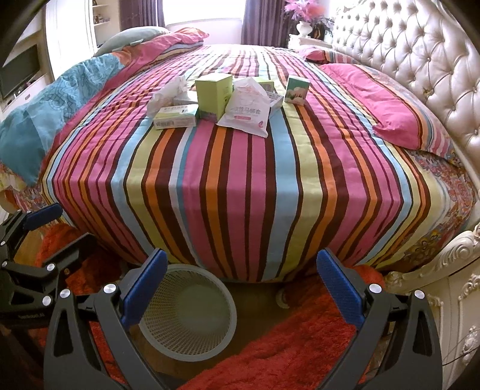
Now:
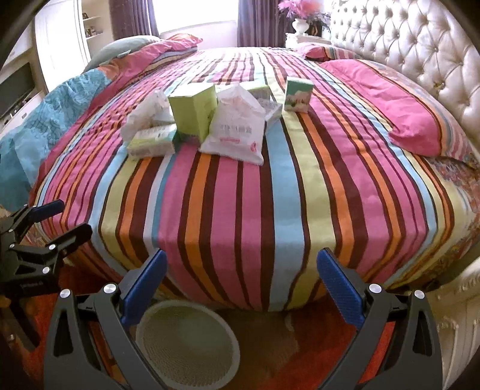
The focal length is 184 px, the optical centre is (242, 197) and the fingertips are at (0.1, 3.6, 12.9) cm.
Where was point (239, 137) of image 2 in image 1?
[250, 116]
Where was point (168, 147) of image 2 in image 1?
[190, 120]
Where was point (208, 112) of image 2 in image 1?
[225, 96]
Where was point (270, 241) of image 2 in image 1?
[272, 190]
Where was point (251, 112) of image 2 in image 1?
[260, 98]
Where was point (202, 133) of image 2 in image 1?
[219, 112]
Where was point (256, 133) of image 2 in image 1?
[263, 115]
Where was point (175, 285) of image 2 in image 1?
[186, 240]
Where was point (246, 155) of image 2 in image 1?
[255, 130]
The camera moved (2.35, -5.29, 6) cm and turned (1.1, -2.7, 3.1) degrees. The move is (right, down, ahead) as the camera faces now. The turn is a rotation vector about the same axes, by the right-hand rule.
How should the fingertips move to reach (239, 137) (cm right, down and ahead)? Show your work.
Match in image 1: (250, 116)
Lens distortion: too large to triangulate
Depth by eye ~ 22.7 cm
Right of the camera ~ -0.4 cm
Down from the camera ~ -7.6 cm
From the fingertips = (right, down, depth) - fingertips = (-0.4, -7.6, 22.7) - (0.1, 3.6, 12.9) = (-0.5, -11.2, 9.8) cm
Between the fingers? no
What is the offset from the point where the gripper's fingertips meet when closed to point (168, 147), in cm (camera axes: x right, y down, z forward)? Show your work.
Match in image 1: (190, 120)
Lens distortion: small
With the camera's turn undone = (190, 120) rotated by (-1.1, 2.7, -3.1) degrees = (196, 128)
Disparity in x = 196 - 168 = 28 px
Pixels from centre = 196 - 242 = -46 px
Depth = (focal length * move right - pixels from centre * move ahead) / disparity = (184 * 2.35 - (-46) * 6) / 28 = (432.4 - (-276)) / 28 = 708.4 / 28 = 25.3 cm
Right of the camera ~ -11.2 cm
Down from the camera ~ -7.6 cm
From the fingertips = (right, down, depth) - fingertips = (-11.2, -7.6, 25.3) - (0.1, 3.6, 12.9) = (-11.3, -11.2, 12.4) cm
Between the fingers? no
